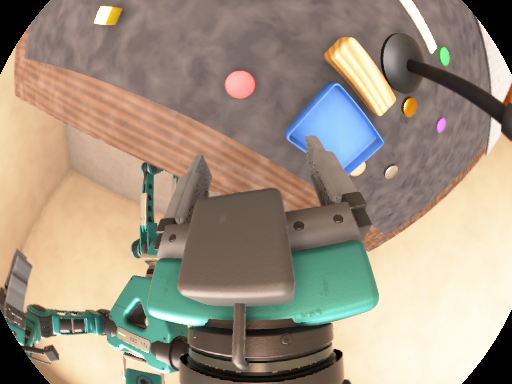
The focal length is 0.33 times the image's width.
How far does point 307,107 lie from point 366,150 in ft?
0.521

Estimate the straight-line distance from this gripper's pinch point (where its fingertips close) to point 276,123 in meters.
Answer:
0.134

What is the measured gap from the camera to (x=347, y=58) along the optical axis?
145 mm

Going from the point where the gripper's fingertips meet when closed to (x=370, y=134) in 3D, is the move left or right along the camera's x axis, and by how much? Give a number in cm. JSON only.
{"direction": "right", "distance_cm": 22.1}

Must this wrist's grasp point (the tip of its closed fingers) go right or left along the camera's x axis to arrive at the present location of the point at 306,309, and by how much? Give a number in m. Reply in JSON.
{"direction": "right", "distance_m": 0.017}

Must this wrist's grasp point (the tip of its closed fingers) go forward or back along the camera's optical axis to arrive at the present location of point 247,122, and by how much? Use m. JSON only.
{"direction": "forward", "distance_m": 0.102}

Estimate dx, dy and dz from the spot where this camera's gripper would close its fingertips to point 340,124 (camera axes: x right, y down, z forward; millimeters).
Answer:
(147, -84, 98)

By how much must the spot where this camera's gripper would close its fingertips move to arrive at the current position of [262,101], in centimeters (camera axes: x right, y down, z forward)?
(1.0, -10.4, 7.7)

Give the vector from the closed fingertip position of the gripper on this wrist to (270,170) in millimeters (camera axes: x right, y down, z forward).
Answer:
(30, -10, 182)

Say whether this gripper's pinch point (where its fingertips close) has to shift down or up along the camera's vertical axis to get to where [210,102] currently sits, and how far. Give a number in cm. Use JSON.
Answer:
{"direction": "up", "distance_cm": 10.4}

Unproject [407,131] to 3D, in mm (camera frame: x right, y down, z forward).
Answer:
(330, -132, 248)

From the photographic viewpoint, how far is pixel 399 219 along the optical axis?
0.505 m

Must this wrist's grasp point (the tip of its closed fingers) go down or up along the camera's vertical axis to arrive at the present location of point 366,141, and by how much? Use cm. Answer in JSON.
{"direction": "up", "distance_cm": 6.6}

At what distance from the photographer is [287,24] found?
0.473ft

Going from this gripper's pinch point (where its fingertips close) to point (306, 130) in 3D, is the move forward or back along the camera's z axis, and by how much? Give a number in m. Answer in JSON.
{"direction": "forward", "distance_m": 0.109}

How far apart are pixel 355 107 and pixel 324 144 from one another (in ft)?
0.295

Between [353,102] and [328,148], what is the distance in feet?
0.337

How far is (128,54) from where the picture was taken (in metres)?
0.146

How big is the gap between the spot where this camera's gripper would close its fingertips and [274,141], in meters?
0.143

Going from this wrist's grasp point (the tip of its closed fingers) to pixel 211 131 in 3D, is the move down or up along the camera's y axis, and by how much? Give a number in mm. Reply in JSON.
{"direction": "up", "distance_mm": 71}
